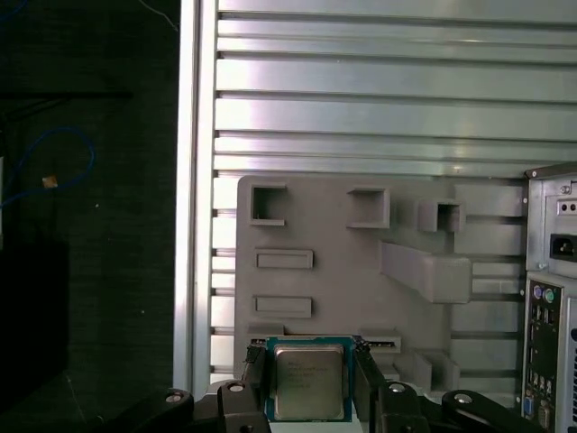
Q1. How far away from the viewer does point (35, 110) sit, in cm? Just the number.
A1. 116.8

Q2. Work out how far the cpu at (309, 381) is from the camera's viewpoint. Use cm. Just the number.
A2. 14.6

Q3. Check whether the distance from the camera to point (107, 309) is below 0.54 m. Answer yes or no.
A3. No.

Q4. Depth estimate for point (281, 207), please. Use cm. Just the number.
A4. 35.5

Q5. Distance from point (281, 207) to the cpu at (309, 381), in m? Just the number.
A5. 0.224

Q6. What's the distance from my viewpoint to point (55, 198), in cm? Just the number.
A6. 119.9

